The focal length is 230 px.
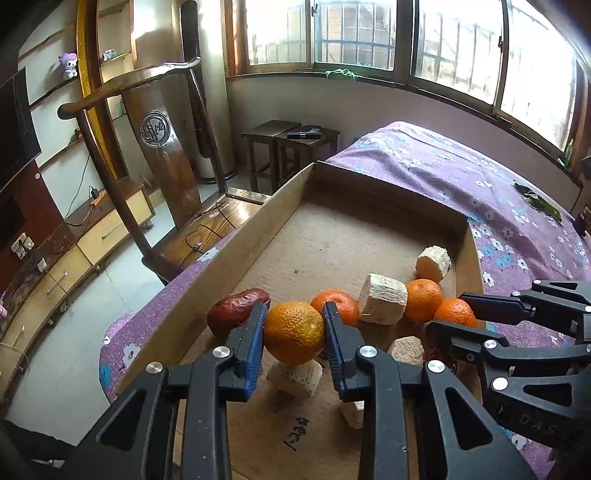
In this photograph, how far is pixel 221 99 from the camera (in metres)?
1.405

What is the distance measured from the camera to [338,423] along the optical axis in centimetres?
11.0

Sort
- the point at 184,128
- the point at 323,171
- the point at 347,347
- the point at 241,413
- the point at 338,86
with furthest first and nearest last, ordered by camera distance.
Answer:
the point at 184,128
the point at 338,86
the point at 323,171
the point at 241,413
the point at 347,347

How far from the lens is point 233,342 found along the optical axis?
0.285 feet

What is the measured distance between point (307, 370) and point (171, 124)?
0.693 meters

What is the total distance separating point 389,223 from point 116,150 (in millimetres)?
1820

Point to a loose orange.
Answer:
(338, 304)

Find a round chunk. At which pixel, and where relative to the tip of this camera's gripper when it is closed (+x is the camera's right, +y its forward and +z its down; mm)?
[434, 258], offset (122, 42, -26)

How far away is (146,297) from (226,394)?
49.25 inches

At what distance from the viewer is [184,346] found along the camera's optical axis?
140 millimetres

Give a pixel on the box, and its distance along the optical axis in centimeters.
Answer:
(236, 258), 17.9 centimeters

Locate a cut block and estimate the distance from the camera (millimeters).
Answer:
[384,299], 141 millimeters

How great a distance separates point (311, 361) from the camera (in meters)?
0.120

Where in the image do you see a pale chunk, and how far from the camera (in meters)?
(293,376), 0.110 meters

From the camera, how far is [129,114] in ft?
1.267

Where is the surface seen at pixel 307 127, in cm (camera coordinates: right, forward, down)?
(8.2, 137.6, -82.2)

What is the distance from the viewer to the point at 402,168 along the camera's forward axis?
0.351 m

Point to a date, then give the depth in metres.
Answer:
(236,310), 0.137 metres

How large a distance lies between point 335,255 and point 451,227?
0.500 ft

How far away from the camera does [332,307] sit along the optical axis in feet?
0.367

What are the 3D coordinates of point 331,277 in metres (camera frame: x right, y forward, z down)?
(0.031, 0.191, 0.024)

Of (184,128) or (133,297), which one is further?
(184,128)

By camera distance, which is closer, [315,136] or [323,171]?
[323,171]
